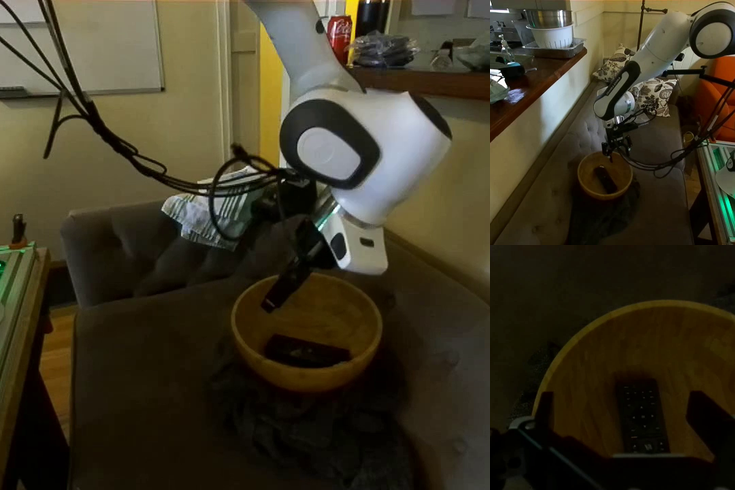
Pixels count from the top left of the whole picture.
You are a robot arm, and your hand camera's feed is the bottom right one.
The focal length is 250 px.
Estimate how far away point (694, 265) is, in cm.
48.5
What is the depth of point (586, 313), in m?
0.46
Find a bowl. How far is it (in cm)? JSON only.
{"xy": [662, 304], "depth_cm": 24.9}
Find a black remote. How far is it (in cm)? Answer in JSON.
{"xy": [642, 415], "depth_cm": 32.5}
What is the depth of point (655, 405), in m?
0.33
